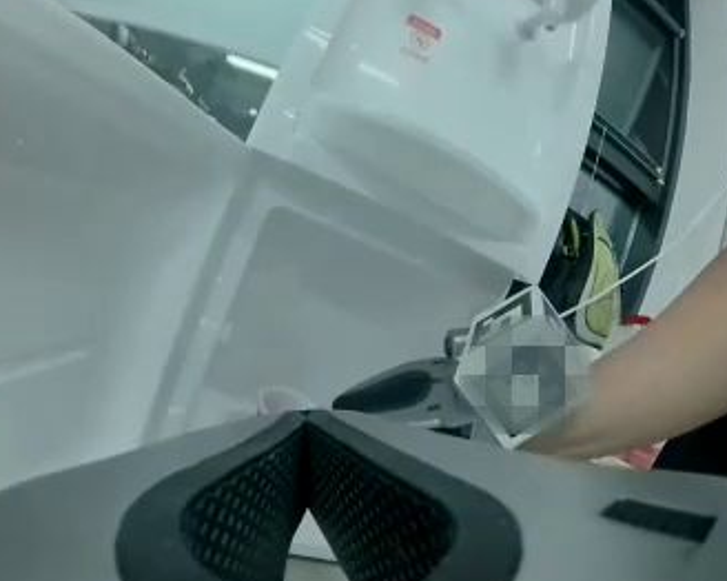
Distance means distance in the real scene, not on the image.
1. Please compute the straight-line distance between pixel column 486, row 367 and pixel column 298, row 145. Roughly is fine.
Estimated: 20 cm.
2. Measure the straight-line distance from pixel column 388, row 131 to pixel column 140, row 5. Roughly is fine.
Approximately 120 cm.
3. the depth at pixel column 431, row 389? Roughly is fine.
Somewhere near 27 cm.
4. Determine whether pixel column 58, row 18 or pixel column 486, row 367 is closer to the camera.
Pixel column 58, row 18, I think.
